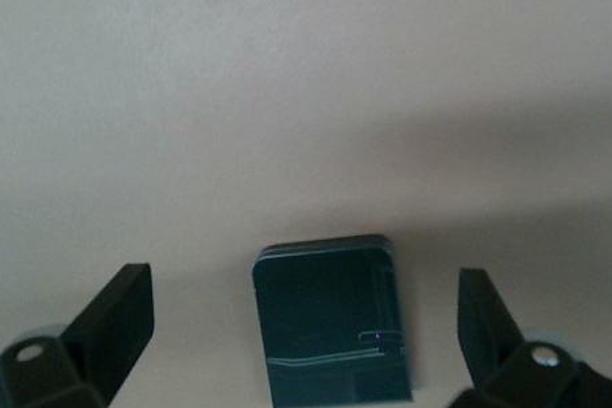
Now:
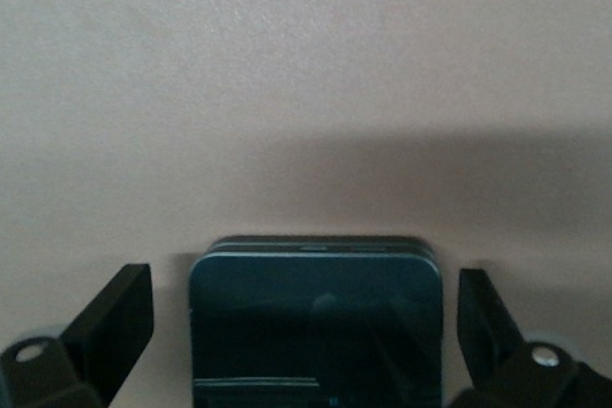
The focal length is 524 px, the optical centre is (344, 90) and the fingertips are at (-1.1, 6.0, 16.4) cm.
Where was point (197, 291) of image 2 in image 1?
[260, 287]
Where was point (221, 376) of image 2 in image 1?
[290, 357]
